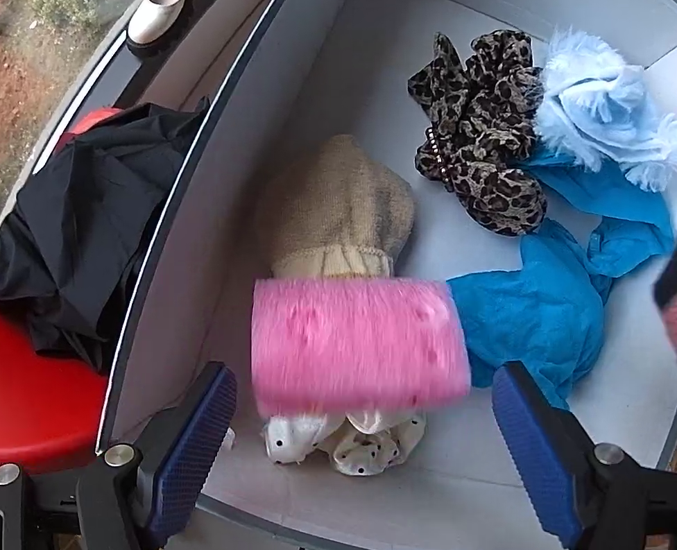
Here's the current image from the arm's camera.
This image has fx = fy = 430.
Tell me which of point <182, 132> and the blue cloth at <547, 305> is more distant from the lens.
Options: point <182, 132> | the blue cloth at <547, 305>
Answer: point <182, 132>
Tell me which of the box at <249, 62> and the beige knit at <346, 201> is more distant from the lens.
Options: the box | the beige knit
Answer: the beige knit
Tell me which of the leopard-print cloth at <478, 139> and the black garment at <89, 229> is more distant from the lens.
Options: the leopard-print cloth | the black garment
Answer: the black garment
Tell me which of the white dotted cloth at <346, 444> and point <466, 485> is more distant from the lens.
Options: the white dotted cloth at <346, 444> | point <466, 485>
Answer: point <466, 485>
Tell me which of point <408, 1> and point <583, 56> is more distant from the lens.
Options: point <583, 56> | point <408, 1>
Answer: point <408, 1>
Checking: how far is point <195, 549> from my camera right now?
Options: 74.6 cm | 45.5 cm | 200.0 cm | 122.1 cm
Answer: 74.6 cm
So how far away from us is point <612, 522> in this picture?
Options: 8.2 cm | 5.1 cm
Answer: 5.1 cm
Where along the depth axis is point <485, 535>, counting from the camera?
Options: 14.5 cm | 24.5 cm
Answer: 14.5 cm
